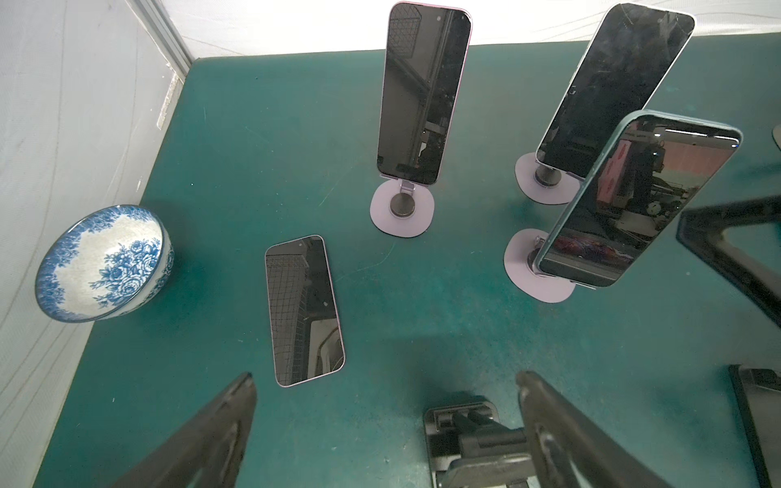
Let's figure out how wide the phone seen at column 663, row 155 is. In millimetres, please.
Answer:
About 76 millimetres.
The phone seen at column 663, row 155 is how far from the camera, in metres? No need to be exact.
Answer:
About 0.19 metres.
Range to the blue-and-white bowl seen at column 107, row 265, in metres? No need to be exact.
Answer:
About 0.31 metres.
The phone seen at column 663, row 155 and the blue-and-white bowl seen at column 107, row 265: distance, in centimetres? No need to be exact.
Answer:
About 53 centimetres.
